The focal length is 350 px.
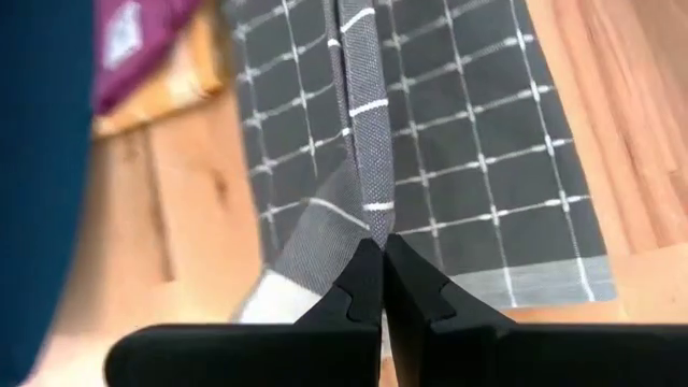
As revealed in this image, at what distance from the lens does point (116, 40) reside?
0.26 meters

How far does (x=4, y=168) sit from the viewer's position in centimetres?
29.2

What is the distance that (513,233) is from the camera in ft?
0.63

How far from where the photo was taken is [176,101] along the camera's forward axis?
254 mm

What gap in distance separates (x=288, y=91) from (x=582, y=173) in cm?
18.7

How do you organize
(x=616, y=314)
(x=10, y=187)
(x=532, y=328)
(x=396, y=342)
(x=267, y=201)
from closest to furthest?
(x=532, y=328)
(x=396, y=342)
(x=616, y=314)
(x=267, y=201)
(x=10, y=187)

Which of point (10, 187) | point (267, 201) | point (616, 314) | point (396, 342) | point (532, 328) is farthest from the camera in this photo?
point (10, 187)

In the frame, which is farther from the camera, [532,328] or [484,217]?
[484,217]

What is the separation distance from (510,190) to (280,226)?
0.14 metres

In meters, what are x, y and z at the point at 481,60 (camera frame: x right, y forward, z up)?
(0.082, 0.211, 0.083)

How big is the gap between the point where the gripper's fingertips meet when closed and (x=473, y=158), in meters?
0.12

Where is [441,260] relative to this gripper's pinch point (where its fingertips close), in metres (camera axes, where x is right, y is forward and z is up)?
(0.044, 0.090, -0.017)

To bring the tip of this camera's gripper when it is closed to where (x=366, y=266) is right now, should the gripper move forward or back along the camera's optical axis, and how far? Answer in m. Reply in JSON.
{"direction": "back", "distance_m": 0.026}

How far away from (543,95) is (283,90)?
163 millimetres

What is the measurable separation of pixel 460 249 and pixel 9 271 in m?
0.34

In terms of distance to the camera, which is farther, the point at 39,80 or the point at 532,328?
the point at 39,80

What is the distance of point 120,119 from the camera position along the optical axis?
266 mm

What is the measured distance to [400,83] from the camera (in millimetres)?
222

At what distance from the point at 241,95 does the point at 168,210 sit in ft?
0.34

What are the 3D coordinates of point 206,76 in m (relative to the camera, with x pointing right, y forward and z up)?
(-0.099, 0.244, 0.085)

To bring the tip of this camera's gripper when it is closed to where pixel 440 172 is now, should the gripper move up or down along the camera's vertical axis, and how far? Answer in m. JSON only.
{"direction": "up", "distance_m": 0.034}

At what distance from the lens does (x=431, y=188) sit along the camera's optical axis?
0.679ft

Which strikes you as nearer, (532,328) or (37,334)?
(532,328)

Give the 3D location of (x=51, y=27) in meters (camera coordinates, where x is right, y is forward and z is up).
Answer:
(-0.248, 0.289, 0.143)

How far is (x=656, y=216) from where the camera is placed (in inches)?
7.29

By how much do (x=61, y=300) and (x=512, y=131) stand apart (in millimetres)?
354

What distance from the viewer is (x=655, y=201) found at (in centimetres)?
18.6
